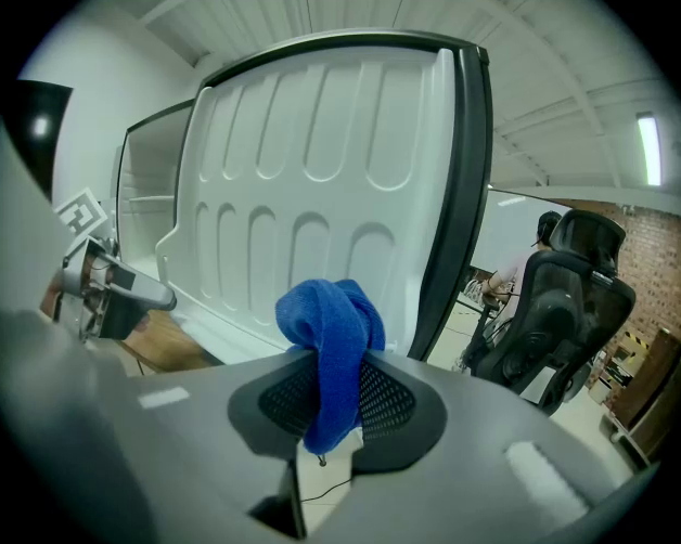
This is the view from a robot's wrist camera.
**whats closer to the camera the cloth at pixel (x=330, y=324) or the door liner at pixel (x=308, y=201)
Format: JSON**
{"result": "cloth"}

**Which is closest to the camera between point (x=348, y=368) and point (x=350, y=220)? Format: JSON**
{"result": "point (x=348, y=368)"}

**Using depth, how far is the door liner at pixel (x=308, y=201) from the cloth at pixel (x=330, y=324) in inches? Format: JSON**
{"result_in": 4.6}

